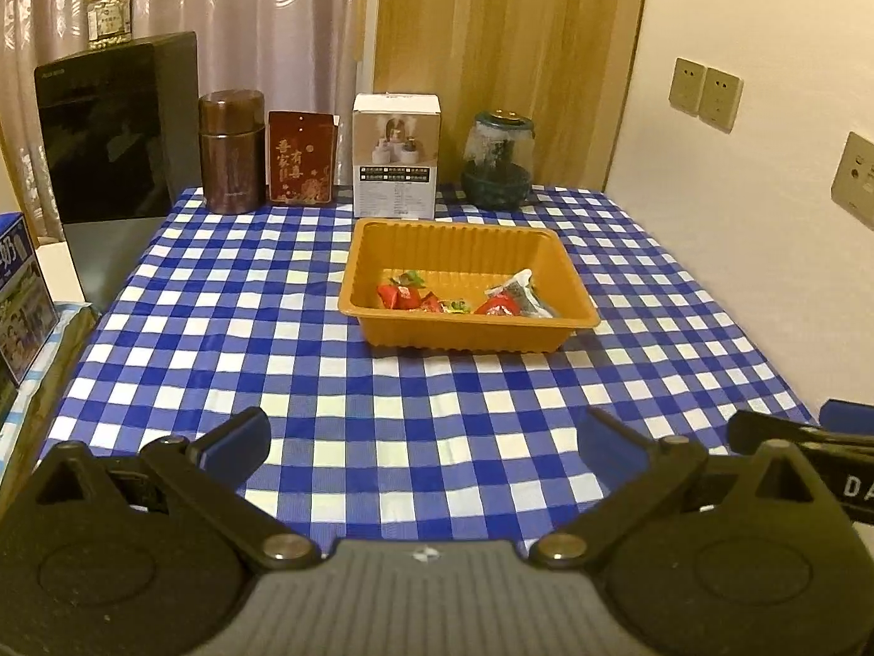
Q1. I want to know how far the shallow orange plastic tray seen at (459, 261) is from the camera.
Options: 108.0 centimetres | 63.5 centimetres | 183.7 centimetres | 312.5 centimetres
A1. 63.5 centimetres

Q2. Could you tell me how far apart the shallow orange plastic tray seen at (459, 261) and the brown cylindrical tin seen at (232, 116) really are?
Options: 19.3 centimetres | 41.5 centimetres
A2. 41.5 centimetres

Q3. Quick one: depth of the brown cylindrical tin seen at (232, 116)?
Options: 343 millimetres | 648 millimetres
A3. 648 millimetres

